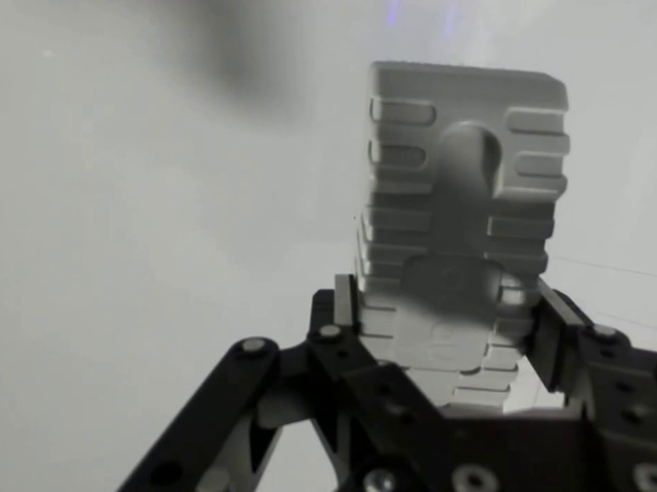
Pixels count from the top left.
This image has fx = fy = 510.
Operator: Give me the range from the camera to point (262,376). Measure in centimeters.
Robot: ~11.2cm.
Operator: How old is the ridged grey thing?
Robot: Can't tell its age from a photo.
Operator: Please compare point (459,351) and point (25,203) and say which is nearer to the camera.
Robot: Point (459,351).
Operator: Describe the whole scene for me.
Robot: A black gripper reaches in from the bottom of the frame with a grey ridged block between its fingers. The block has a rounded groove near the top and stepped ridges down both sides. Behind it is a plain, pale surface with a blurry shadow near the top and faint purple glints.
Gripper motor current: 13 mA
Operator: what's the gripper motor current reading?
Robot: 13 mA
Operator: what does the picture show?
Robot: A black robot-style gripper holding a grey ridged block against a pale, glossy-looking background.
